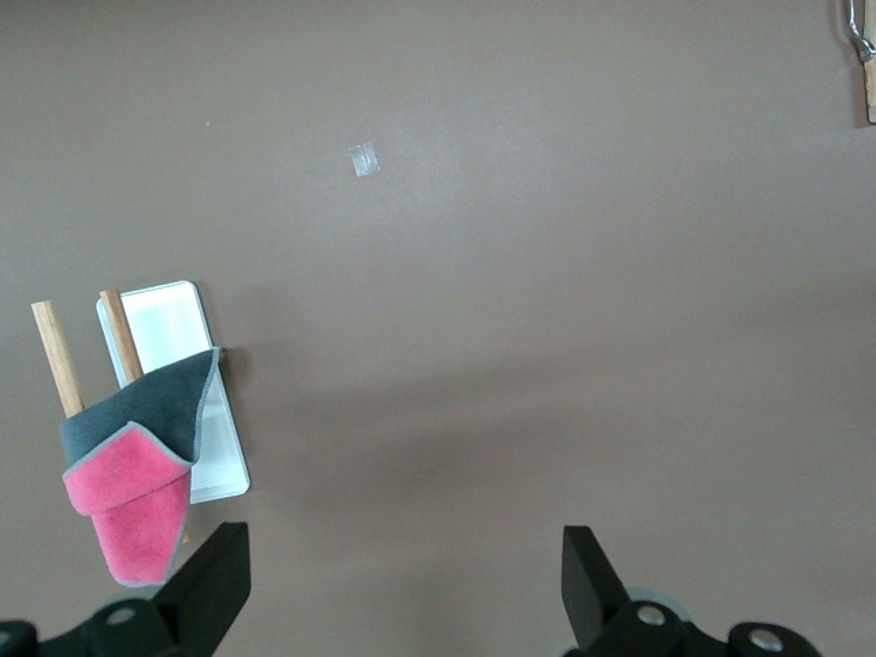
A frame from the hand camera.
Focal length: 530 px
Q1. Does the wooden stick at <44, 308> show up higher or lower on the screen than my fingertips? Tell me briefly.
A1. In the frame, the wooden stick at <44, 308> appears higher than the fingertips.

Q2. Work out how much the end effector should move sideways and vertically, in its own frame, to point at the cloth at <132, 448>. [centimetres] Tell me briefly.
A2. Go 25 cm left and 6 cm down.

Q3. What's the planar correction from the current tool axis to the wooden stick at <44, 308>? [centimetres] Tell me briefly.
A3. Go 27 cm left and 6 cm up.

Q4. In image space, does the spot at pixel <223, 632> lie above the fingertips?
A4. No.

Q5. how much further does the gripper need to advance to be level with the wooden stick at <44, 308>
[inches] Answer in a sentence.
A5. Along where the gripper points, the separation between its tips and the wooden stick at <44, 308> is 8 in.

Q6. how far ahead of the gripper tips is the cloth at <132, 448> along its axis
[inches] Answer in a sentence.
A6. The approach depth from the fingertips to the cloth at <132, 448> is about 11 in.

